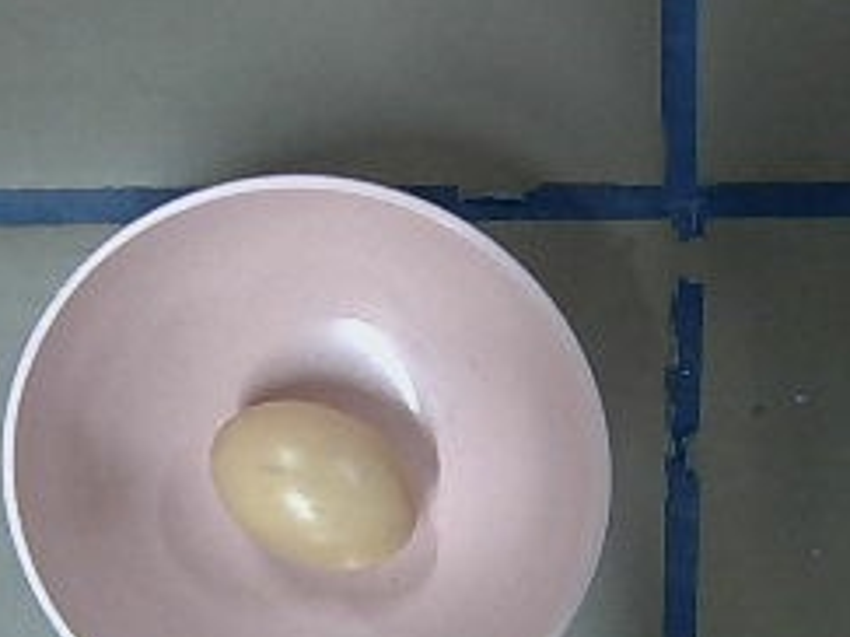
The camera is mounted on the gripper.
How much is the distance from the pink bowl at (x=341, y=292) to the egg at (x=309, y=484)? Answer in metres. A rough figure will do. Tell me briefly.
About 0.06 m, straight-line.

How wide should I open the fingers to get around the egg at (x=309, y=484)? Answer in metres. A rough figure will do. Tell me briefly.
Probably around 0.05 m.

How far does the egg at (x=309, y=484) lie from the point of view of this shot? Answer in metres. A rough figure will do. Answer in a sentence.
It's roughly 0.43 m from the lens.

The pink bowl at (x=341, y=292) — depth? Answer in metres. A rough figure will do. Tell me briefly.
Roughly 0.45 m.

